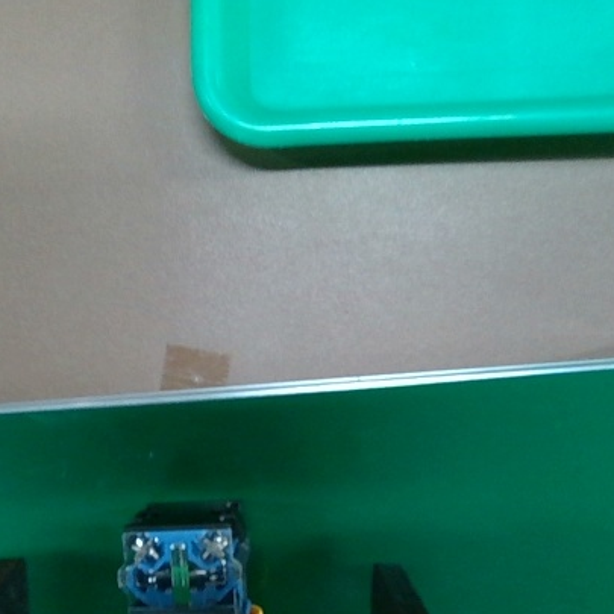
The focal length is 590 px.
Right now, the green tray located at column 288, row 70 is 205 millimetres from the gripper tips.
